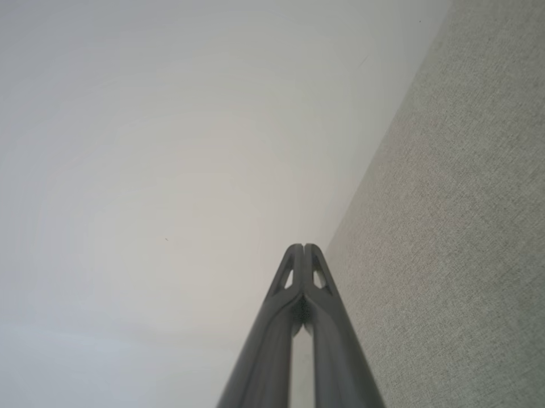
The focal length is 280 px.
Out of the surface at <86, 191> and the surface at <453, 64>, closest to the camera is the surface at <453, 64>.
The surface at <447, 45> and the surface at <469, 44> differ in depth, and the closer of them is the surface at <469, 44>.
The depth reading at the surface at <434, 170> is eight inches.
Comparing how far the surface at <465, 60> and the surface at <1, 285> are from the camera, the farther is the surface at <1, 285>.
